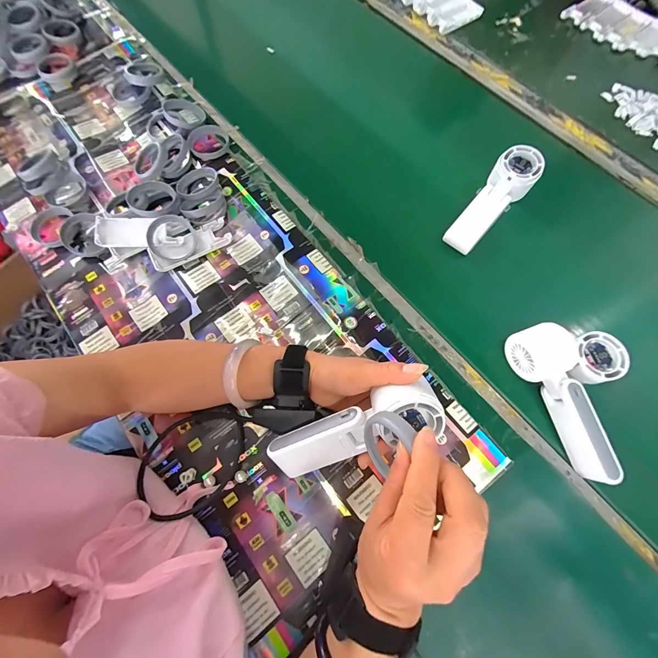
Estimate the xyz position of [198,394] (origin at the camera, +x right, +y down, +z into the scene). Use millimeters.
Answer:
(-135, 67, 328)

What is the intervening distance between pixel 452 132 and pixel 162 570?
4.266ft

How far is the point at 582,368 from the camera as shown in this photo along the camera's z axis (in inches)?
13.59

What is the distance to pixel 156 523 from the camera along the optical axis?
0.947 feet

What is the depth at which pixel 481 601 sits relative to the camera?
1.014 ft

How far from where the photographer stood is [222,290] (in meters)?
0.413

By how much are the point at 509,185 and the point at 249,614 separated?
1.894 feet

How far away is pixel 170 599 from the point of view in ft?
0.795

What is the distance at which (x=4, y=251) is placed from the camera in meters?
1.238

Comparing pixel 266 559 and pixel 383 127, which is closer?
pixel 266 559

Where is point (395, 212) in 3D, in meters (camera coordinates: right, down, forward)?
(0.293, -0.514, 1.407)

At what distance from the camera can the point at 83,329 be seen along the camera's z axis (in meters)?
0.397

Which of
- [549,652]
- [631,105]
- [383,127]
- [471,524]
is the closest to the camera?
[471,524]

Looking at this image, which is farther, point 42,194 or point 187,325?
point 42,194

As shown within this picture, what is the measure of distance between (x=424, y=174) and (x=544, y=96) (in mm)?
716

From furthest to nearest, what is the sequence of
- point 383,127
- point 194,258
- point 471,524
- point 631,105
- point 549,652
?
point 383,127, point 631,105, point 194,258, point 549,652, point 471,524

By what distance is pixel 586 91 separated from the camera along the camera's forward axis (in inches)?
20.61

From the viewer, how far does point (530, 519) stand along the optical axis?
12.91 inches

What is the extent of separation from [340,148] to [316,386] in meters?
1.212

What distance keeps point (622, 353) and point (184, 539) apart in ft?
1.575

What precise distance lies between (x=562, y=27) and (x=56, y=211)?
3.022 ft

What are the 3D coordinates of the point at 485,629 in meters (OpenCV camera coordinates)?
(0.147, 0.282, 0.299)
